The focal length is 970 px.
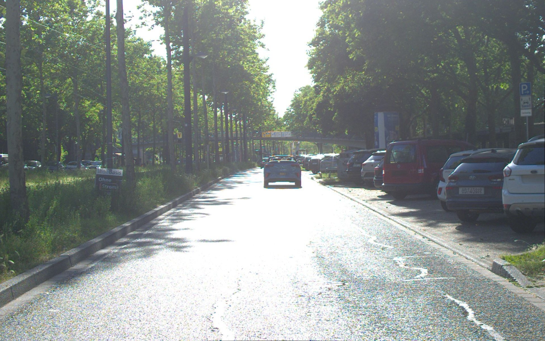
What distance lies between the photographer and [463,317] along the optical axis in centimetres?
917

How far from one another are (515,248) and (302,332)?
7.53m

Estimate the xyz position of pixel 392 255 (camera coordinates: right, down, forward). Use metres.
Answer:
(1.82, 1.32, 14.60)

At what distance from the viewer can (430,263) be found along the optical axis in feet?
44.6

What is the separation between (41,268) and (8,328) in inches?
128

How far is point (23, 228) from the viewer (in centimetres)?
1412

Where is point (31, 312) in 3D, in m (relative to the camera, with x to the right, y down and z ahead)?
(-2.32, 1.40, 9.47)

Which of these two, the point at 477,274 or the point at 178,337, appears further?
the point at 477,274

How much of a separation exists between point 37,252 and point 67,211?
4897mm

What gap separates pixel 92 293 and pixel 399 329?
3.72 m

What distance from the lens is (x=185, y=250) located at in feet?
50.4

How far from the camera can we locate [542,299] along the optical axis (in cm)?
1034

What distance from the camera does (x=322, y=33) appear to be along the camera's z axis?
214 feet

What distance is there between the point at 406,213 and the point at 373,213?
48.1 inches

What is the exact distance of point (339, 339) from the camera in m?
8.07

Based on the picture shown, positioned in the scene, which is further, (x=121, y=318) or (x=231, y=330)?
(x=121, y=318)

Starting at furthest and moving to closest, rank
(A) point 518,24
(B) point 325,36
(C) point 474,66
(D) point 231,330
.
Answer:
(C) point 474,66 → (B) point 325,36 → (A) point 518,24 → (D) point 231,330

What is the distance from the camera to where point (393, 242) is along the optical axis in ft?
54.8

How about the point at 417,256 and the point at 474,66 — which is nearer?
the point at 417,256

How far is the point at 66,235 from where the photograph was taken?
1463 centimetres

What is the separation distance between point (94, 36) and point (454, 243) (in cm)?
6462

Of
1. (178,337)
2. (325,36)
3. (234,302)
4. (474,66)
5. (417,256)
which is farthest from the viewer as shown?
(474,66)

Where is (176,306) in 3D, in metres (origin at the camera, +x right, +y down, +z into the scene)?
(-0.94, 1.38, 9.67)
